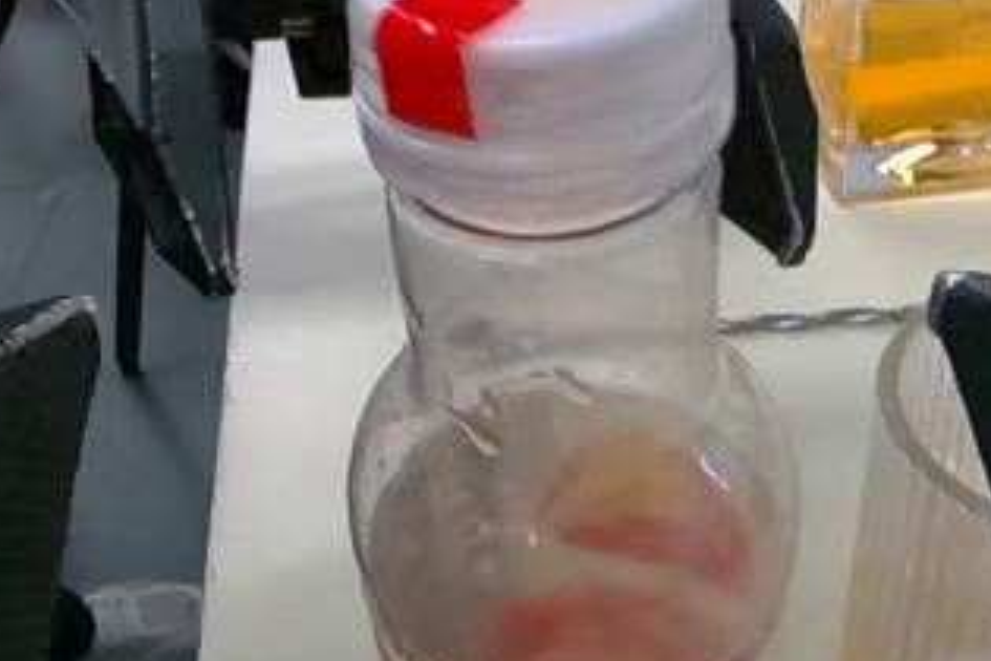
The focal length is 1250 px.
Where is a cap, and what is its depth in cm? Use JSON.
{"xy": [539, 33], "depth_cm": 10.4}
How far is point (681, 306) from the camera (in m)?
0.131
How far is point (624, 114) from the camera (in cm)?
10.8
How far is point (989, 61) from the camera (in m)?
0.378
